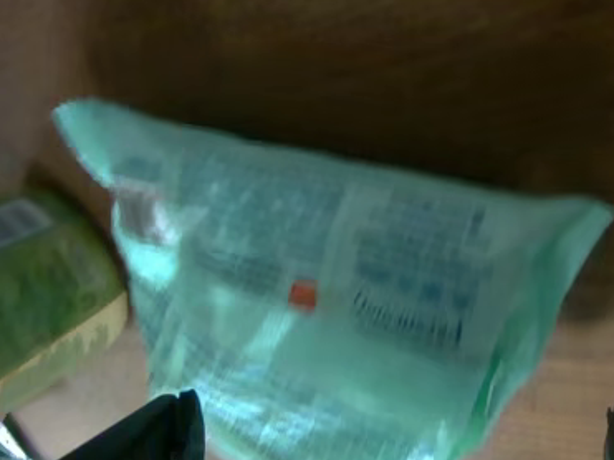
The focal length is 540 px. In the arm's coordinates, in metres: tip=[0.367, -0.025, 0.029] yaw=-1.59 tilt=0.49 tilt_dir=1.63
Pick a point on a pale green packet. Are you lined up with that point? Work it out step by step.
Pale green packet: pixel (351, 285)
Spot straight below the gripper: (388, 428)
Gap right in the image ≈ -0.011 m
Gap up in the image ≈ 0.023 m
Image right, in the arm's axes = (cos(yaw), sin(yaw)) = (cos(-1.59), sin(-1.59)) = (-0.019, -1.000)
Image up, in the arm's axes = (-sin(yaw), cos(yaw)) = (1.000, -0.019)
Move = gap right * image right + gap up * image up = -0.011 * (-0.019, -1.000) + 0.023 * (1.000, -0.019) = (0.023, 0.011) m
Goal = tip + move = (0.367, -0.025) + (0.023, 0.011) = (0.390, -0.014) m
Length of the move = sqrt(0.023^2 + 0.011^2) = 0.025 m
Lined up (within 0.02 m)? 0.025 >= 0.02, so no
